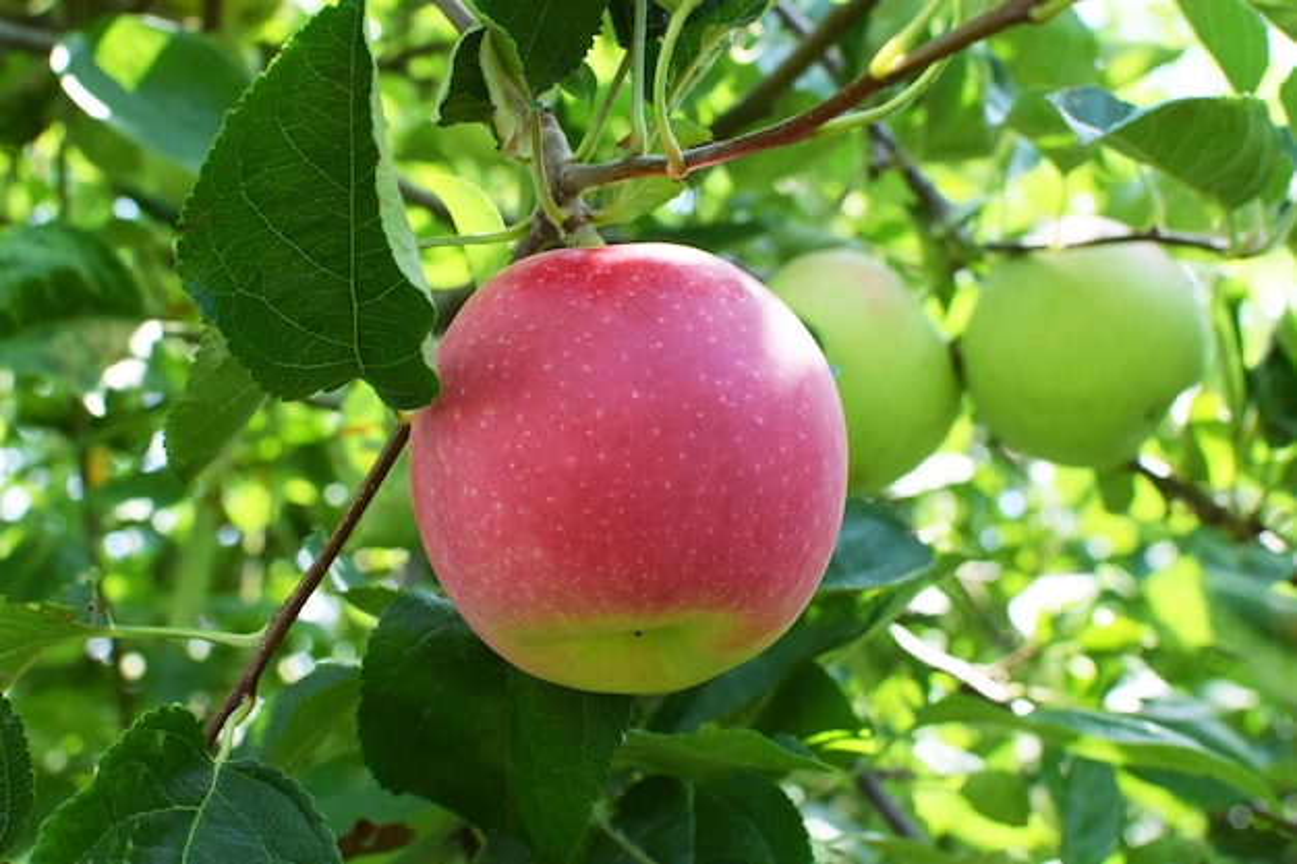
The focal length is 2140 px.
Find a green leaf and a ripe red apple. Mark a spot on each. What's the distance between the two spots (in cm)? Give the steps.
Green leaf: at (1111, 738), depth ≈ 50.8 cm
Ripe red apple: at (630, 465), depth ≈ 37.5 cm
Offset in the image plane ≈ 13.1 cm
Depth offset = 50.8 - 37.5 = 13.3 cm
Straight-line distance = √(offset in the image plane² + depth offset²) = √(13.1² + 13.3²) = 18.7 cm
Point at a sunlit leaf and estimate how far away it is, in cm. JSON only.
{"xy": [1186, 139], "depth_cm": 52.3}
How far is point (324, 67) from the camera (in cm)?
35.9
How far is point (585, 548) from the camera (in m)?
0.375
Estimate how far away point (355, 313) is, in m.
0.385
